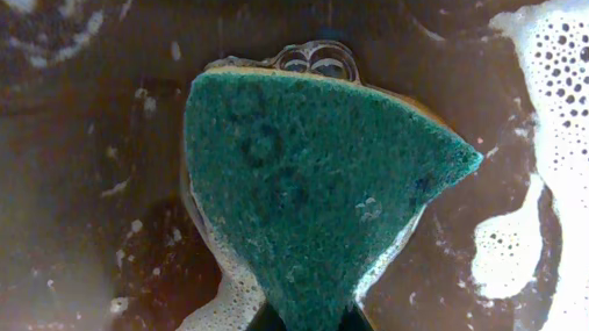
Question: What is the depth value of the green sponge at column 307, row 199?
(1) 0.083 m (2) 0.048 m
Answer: 1

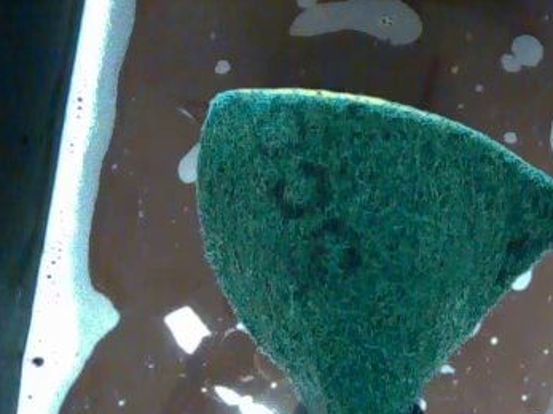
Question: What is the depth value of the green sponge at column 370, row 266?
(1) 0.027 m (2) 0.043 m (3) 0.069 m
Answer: 3

